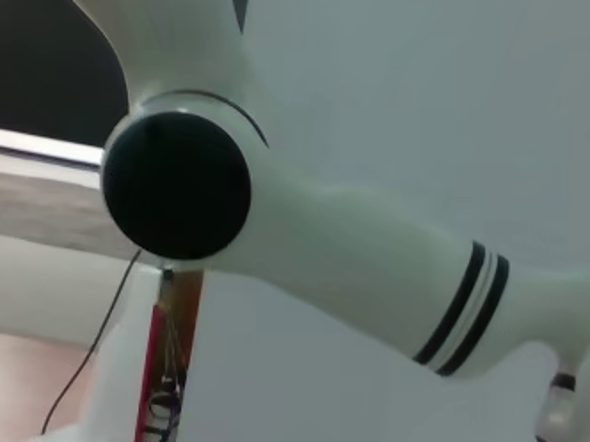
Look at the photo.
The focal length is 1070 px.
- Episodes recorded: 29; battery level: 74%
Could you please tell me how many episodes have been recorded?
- 29 episodes have been recorded.
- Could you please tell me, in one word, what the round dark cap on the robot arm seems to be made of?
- Plastic
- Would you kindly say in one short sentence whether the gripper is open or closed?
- The gripper's fingers can't be seen clearly, so I can't tell whether it is open or closed.
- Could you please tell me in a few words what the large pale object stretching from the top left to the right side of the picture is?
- A robot arm
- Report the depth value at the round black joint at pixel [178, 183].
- Approx. 0.39 m
